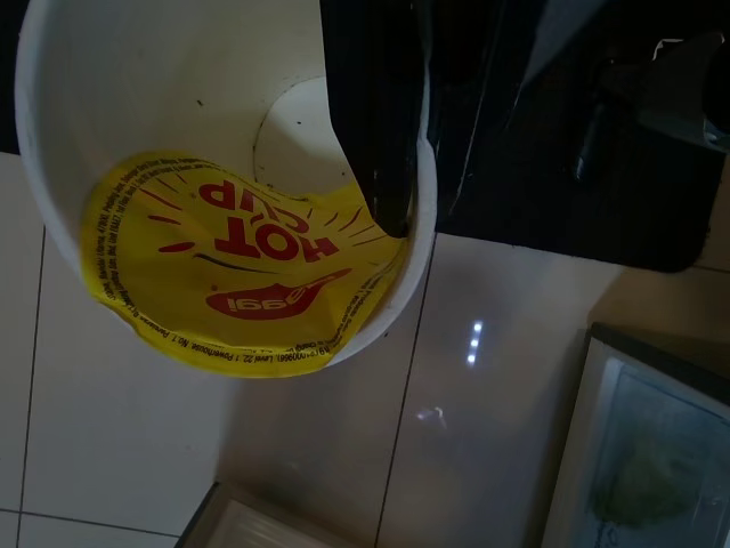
For the surface at column 647, row 117 versus the surface at column 723, row 441, the deeper object is the surface at column 723, row 441.
